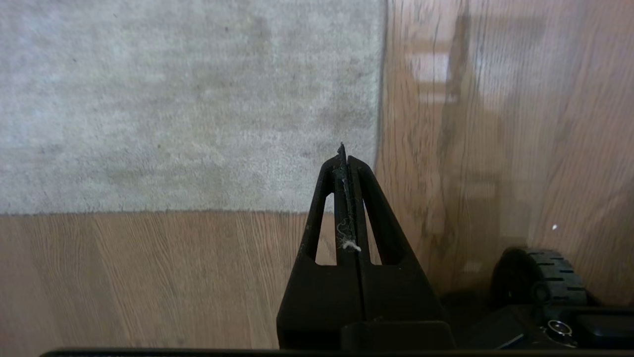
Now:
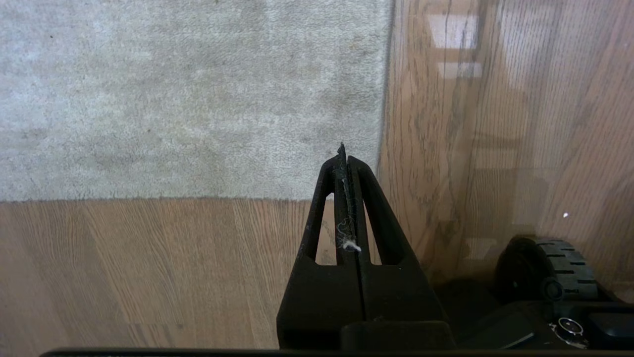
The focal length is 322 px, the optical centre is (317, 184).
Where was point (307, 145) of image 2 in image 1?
[307, 159]
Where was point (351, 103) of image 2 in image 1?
[348, 120]
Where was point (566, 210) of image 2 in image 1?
[554, 222]
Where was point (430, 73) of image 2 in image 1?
[420, 93]
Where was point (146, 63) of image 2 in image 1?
[159, 84]
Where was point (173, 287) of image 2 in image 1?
[175, 300]
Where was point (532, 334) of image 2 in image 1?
[522, 335]
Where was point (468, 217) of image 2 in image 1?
[462, 230]
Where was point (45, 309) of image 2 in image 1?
[46, 324]
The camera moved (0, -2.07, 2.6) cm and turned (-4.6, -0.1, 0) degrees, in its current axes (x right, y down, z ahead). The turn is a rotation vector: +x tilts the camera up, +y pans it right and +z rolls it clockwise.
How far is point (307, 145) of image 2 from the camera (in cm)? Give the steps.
Match in image 1: (307, 159)
Lens distortion: small
Corrected for the turn = (307, 159) rotated by (4.6, 0.1, 0) degrees = (307, 133)
Disparity in y = 133 - 145 = -12 px
Pixels from centre = 133 - 184 = -51 px
Depth = (focal length × move down - pixels from centre × move ahead) / disparity = (322 × (-2.07) - (-51) × 2.6) / (-12) = (-666.54 - (-132.6)) / (-12) = -533.94 / (-12) = 44.5 cm
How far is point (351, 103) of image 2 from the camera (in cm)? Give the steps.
Match in image 1: (348, 120)
Lens distortion: small
Corrected for the turn = (348, 120) rotated by (4.6, 0.1, 0) degrees = (349, 93)
Disparity in y = 93 - 103 = -10 px
Pixels from centre = 93 - 184 = -91 px
Depth = (focal length × move down - pixels from centre × move ahead) / disparity = (322 × (-2.07) - (-91) × 2.6) / (-10) = (-666.54 - (-236.6)) / (-10) = -429.94 / (-10) = 43.0 cm
